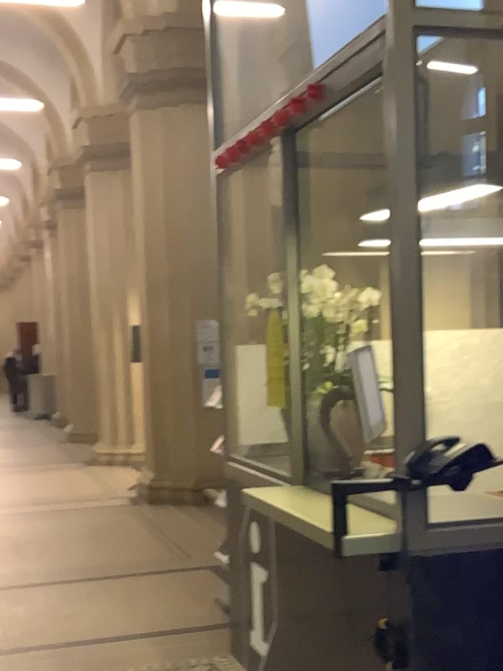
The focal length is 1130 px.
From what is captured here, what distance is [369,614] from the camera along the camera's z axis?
144 inches

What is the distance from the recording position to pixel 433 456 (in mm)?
3254

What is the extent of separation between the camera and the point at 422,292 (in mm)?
3313

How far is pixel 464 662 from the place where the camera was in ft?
10.9

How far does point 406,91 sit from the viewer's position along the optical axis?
3.33 metres

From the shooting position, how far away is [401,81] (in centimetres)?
334

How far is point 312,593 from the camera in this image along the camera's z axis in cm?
423

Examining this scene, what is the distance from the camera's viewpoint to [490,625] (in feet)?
11.0

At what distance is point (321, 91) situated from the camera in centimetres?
389
